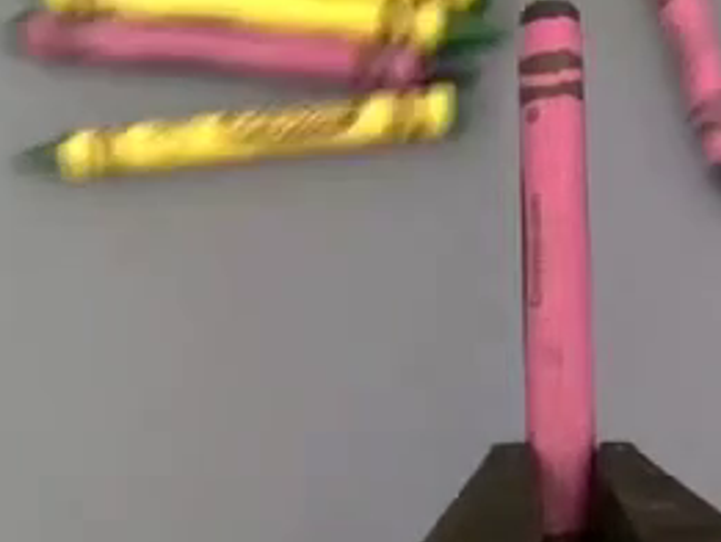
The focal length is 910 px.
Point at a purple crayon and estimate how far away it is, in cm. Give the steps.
Location: (78, 40)
Opposite edges: (14, 32), (462, 72)
Span in pixels = √((462 - 14)² + (72 - 32)²) = 450 px
Real span ≈ 8.8 cm
Depth = focal length · real span / span in pixels = 910 · 8.8 / 450 = 17.8 cm
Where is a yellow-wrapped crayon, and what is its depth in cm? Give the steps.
Location: (390, 117)
Opposite edges: (38, 163), (457, 109)
Span in pixels = √((457 - 38)² + (163 - 109)²) = 422 px
Real span ≈ 8.7 cm
Depth = focal length · real span / span in pixels = 910 · 8.7 / 422 = 18.8 cm
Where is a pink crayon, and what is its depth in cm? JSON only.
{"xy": [551, 53], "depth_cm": 11.0}
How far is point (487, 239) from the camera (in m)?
0.18
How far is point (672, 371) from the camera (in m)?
0.19
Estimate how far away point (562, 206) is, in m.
0.11
